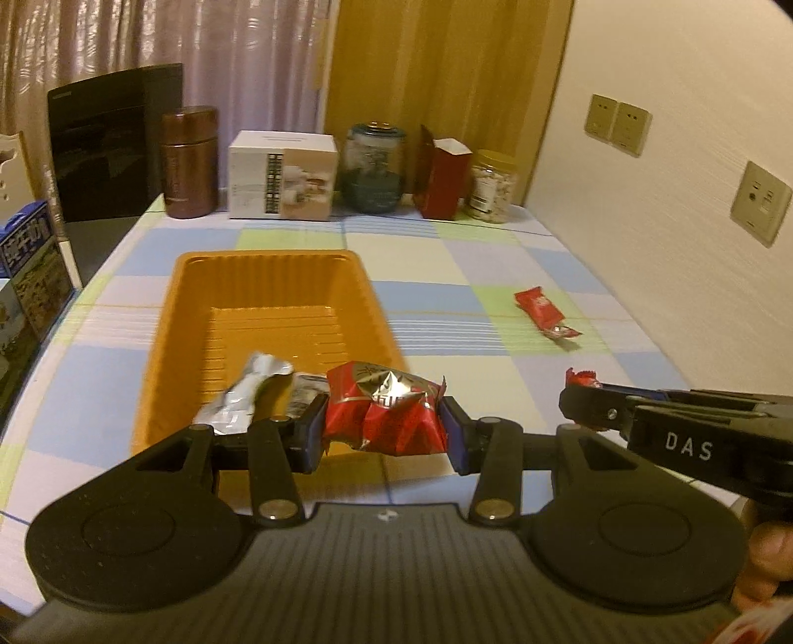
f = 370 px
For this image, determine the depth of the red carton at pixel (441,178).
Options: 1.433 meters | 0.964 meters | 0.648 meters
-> 0.648 meters
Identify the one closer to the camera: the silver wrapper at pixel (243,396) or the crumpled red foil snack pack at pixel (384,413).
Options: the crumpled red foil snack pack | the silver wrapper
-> the crumpled red foil snack pack
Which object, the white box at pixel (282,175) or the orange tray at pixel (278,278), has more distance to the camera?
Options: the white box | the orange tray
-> the white box
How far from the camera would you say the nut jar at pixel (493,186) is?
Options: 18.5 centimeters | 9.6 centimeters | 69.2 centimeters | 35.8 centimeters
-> 69.2 centimeters
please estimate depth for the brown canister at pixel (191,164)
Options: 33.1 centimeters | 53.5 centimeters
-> 53.5 centimeters
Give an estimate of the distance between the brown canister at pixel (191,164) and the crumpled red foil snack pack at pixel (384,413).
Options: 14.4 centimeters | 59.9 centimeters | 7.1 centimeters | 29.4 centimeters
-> 59.9 centimeters
